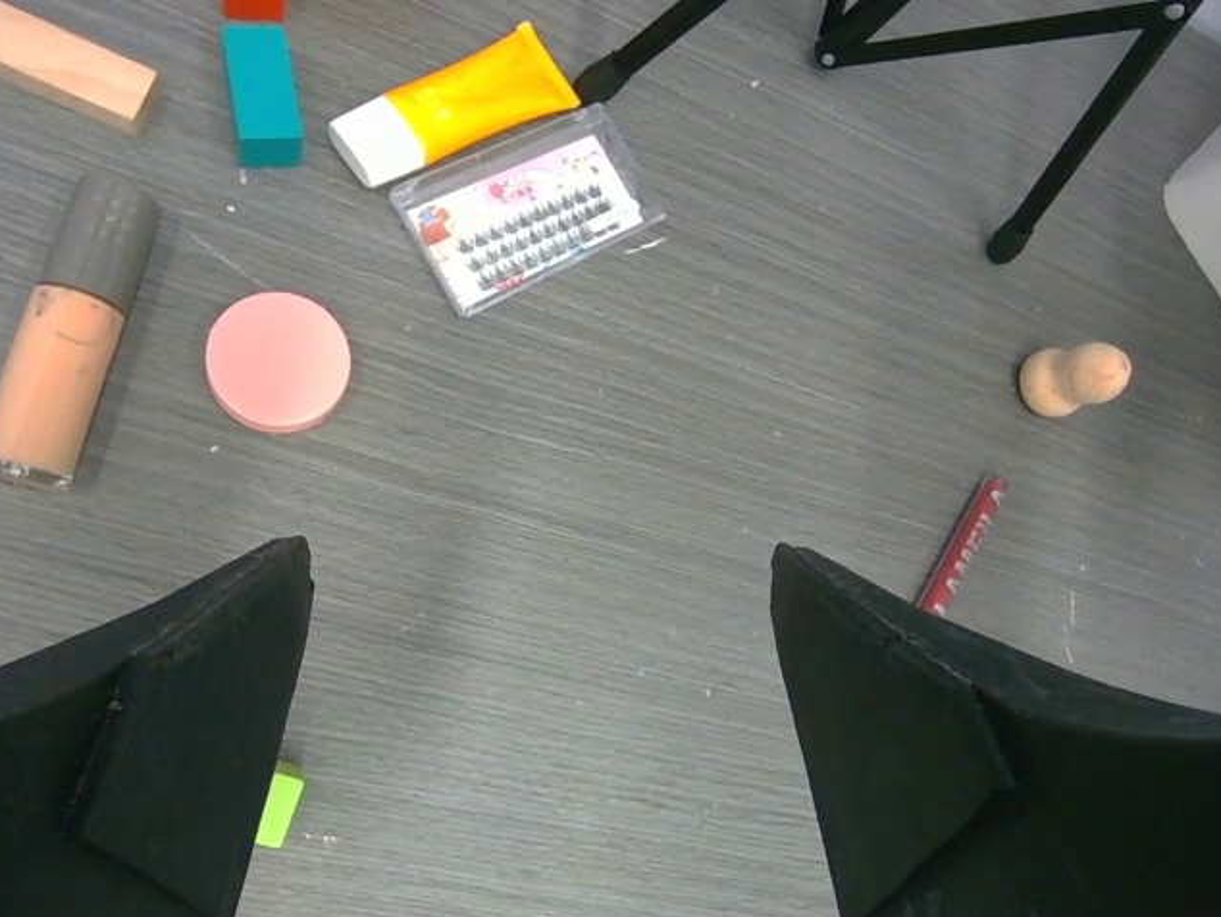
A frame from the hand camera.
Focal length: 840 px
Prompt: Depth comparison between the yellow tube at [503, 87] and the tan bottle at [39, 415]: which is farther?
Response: the yellow tube

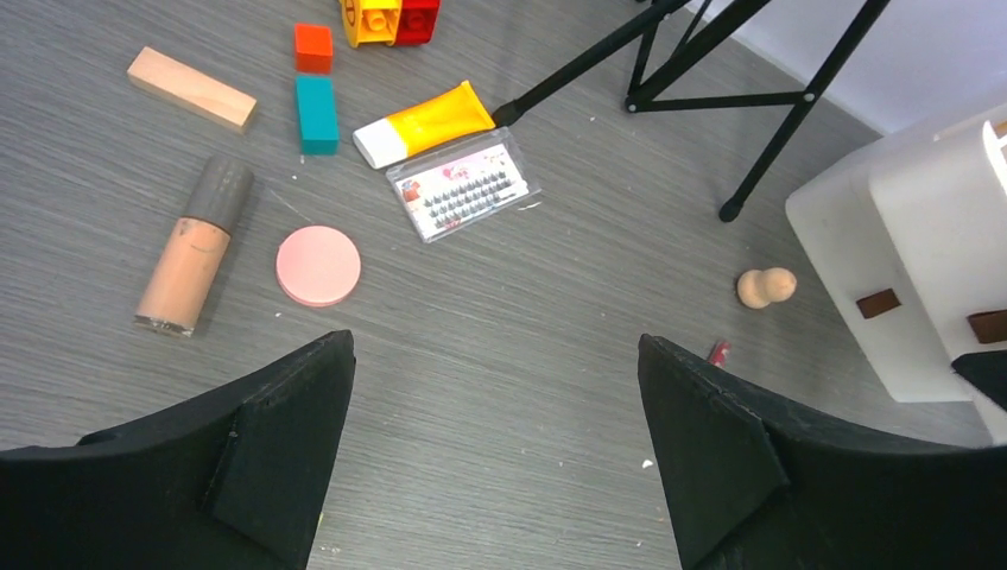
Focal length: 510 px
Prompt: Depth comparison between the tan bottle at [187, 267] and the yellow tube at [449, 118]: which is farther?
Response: the yellow tube

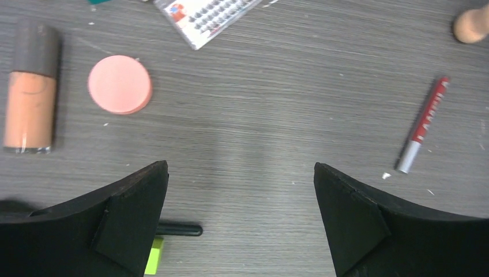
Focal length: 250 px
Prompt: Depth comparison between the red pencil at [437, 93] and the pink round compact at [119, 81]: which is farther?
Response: the red pencil

